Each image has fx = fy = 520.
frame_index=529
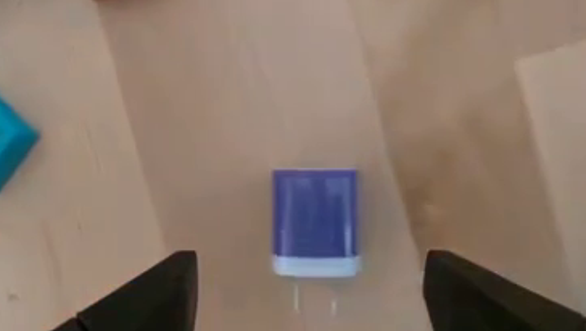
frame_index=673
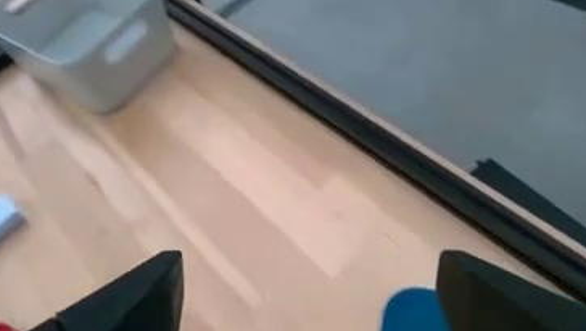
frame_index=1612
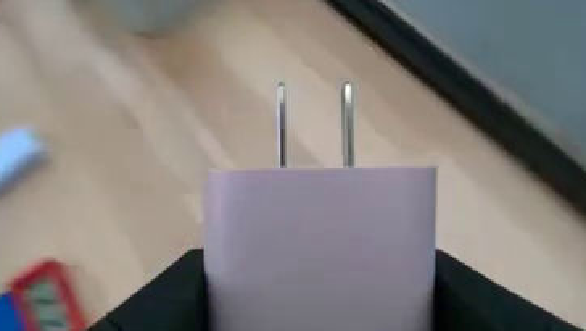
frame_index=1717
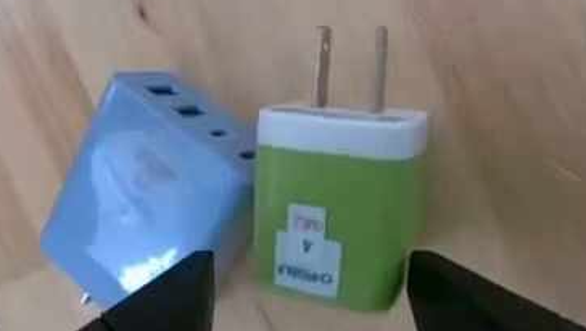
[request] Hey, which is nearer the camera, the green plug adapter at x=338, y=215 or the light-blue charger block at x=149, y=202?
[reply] green plug adapter
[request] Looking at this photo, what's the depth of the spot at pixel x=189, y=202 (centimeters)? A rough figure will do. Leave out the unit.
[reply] 11
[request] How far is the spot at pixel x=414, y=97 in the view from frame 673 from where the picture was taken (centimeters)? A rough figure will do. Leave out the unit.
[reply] 157
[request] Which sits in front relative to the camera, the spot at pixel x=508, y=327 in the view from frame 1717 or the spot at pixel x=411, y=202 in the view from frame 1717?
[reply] spot at pixel x=508, y=327 in the view from frame 1717
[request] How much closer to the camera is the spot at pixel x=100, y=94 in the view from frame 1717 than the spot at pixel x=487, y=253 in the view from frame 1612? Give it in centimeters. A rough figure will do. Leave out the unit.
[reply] 17
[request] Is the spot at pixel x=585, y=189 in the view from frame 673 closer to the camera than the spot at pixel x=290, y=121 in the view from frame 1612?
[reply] nope
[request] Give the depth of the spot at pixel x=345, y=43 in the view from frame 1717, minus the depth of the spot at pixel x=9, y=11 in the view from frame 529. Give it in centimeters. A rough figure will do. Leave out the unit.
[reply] -8
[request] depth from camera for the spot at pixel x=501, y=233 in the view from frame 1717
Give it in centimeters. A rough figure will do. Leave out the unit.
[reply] 12
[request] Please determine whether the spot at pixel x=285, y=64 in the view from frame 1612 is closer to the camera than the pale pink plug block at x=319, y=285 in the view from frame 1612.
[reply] nope
